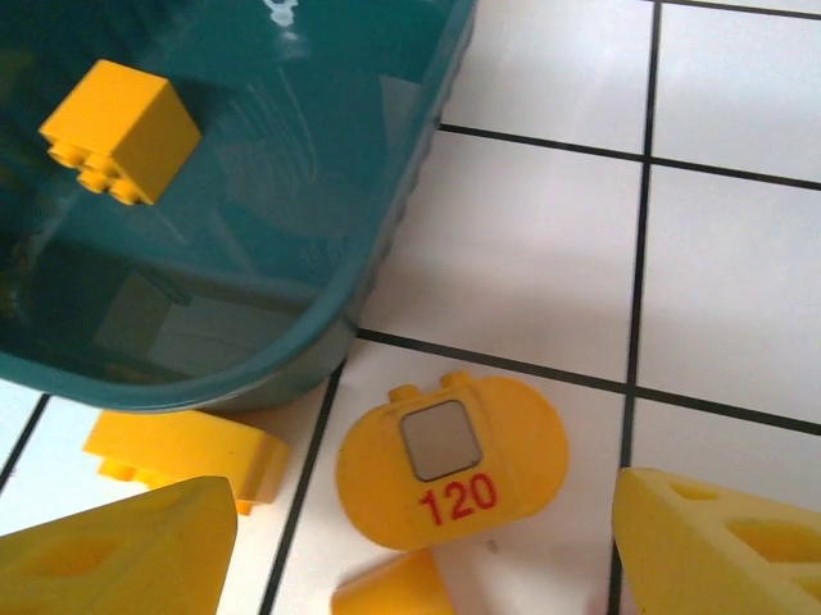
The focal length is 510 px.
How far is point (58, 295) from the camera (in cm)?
19.2
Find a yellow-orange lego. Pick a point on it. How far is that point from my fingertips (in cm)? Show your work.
Where the fingertips would meet: pixel (421, 499), depth ≈ 9.3 cm
Yellow-orange lego: pixel (123, 128), depth ≈ 18.1 cm
Ahead = object depth - fingertip depth = 18.1 - 9.3 = 8.8 cm
Right of the fingertips ≈ -10.5 cm
Down from the fingertips ≈ -10.1 cm
Straight-line distance = √(ahead² + right² + down²) = √(8.8² + (-10.5)² + (-10.1)²) = 17.0 cm
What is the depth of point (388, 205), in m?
0.13
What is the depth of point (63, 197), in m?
0.20
